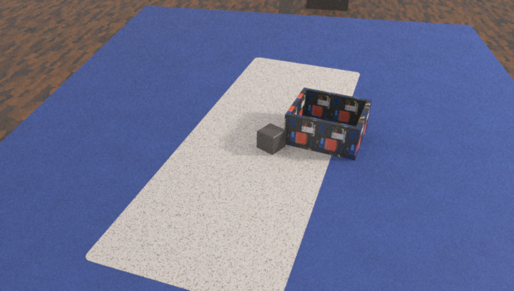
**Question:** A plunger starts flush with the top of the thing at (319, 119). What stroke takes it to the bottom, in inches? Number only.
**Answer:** 2

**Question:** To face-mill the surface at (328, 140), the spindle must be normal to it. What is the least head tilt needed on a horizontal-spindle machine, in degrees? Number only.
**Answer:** 0

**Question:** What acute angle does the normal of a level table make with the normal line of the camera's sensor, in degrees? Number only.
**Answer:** 57

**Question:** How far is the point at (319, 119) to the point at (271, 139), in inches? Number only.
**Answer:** 3

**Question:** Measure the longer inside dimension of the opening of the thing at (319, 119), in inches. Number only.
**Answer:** 4

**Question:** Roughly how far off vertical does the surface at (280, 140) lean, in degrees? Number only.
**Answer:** 0

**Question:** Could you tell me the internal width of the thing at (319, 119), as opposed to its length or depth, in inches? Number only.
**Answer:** 4

